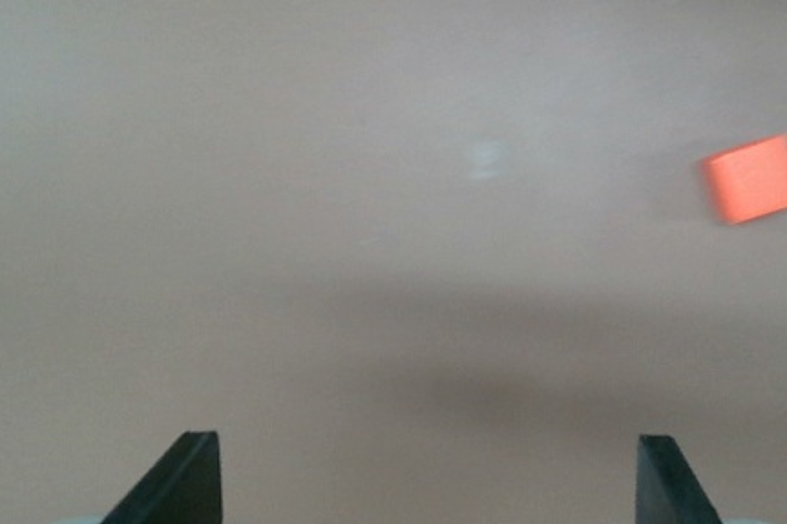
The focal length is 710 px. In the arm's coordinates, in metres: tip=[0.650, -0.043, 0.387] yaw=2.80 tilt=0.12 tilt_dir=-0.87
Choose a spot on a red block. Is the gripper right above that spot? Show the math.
Red block: pixel (755, 179)
Going straight down, the gripper lands at: (516, 249)
Error right in the picture ≈ 0.171 m
Error up in the picture ≈ 0.052 m
Picture right, in the arm's axes = (cos(yaw), sin(yaw)) = (cos(2.80), sin(2.80)) = (-0.942, 0.335)
Picture up, in the arm's axes = (-sin(yaw), cos(yaw)) = (-0.335, -0.942)
Move = error right · picture right + error up · picture up = 0.171 · (-0.942, 0.335) + 0.052 · (-0.335, -0.942) = (-0.179, 0.008) m
Goal = tip + move = (0.650, -0.043) + (-0.179, 0.008) = (0.471, -0.035) m
Distance to move = √((-0.179)² + 0.008²) = 0.179 m
Lined up (within 0.02 m)? 0.179 ≥ 0.02, so no
